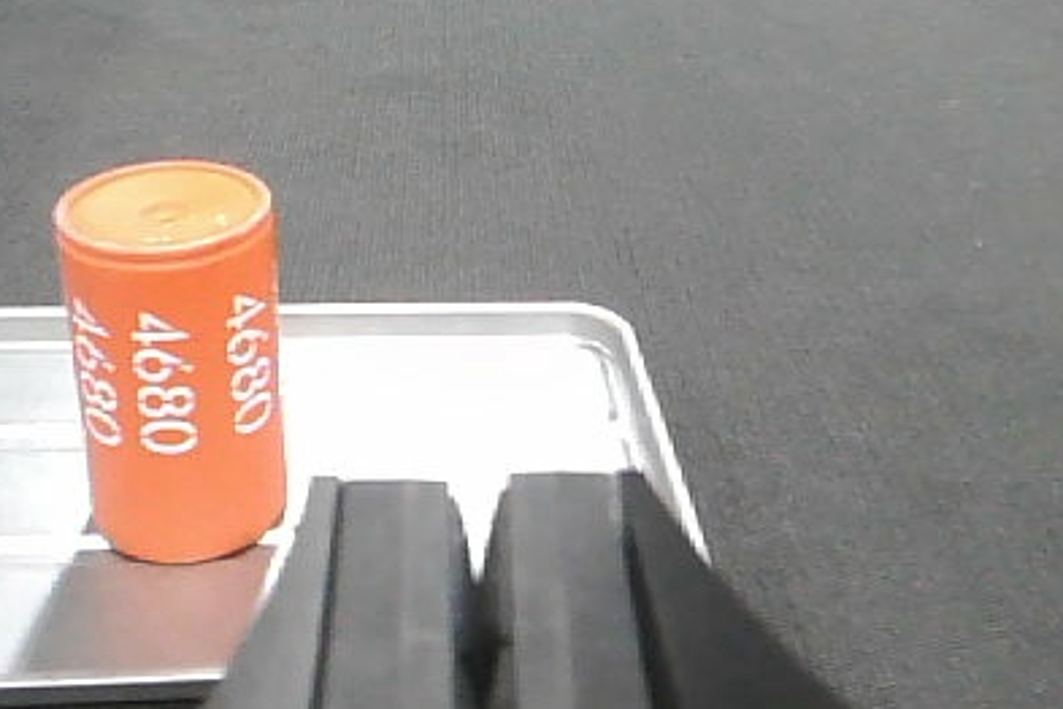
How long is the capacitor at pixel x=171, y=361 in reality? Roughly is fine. 4 in
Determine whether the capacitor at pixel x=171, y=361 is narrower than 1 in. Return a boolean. false
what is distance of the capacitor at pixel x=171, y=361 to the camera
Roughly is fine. 11 in
